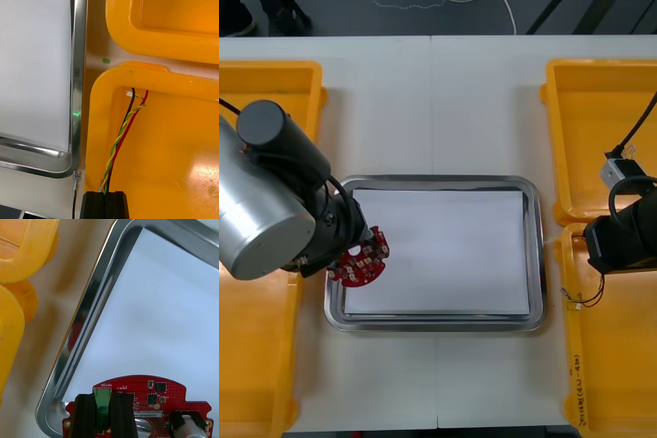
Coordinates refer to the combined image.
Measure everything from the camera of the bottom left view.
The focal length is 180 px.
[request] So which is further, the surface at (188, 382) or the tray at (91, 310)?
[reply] The surface at (188, 382).
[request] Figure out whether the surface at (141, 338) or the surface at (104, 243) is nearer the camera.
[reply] The surface at (104, 243).
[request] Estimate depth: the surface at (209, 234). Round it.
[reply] 14 cm.
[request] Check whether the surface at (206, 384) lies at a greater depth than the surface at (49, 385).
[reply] Yes.
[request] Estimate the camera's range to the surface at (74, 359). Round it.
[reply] 20 cm.
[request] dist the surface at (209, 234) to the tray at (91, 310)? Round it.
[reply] 12 cm.
